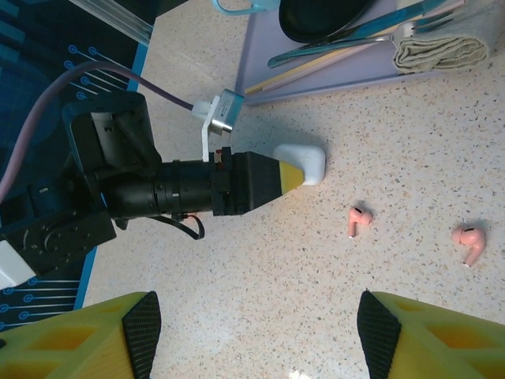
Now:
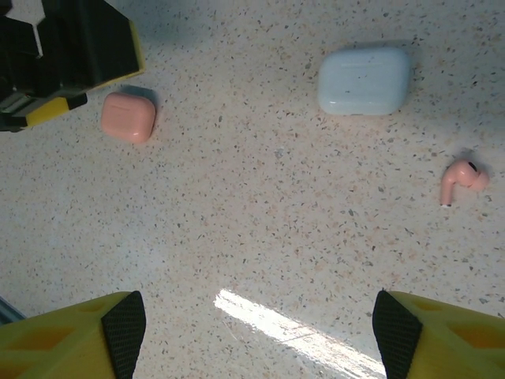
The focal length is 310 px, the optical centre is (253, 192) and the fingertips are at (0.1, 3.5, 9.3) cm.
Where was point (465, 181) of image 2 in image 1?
[357, 220]
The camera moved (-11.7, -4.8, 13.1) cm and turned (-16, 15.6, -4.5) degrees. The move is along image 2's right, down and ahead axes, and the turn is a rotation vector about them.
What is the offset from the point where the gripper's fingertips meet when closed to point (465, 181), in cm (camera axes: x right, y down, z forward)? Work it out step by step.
Match in image 1: (357, 220)
Lens distortion: small
Without the rotation = (357, 220) rotated by (16, -15.6, 4.5) degrees = (270, 138)
Shift in x = 270 - 465 = -195 px
Pixels from centre = 270 - 253 = 17 px
Depth = (focal length * move right - pixels from centre * move ahead) / shift = (310 * (-11.7) - 17 * 13.1) / (-195) = (-3627 - 222.7) / (-195) = -3849.7 / (-195) = 19.7 cm
Right of the camera = (x - centre x) * depth / focal length = (465 - 253) * 19.7 / 310 = 13.5 cm
Down from the camera = (y - centre y) * depth / focal length = (181 - 192) * 19.7 / 310 = -0.7 cm
Offset = (right, down, depth) - fingertips = (13.5, -0.7, 19.7) - (0.1, 3.5, 9.3) = (13.4, -4.2, 10.4) cm
Is that point where the fingertips would close? no
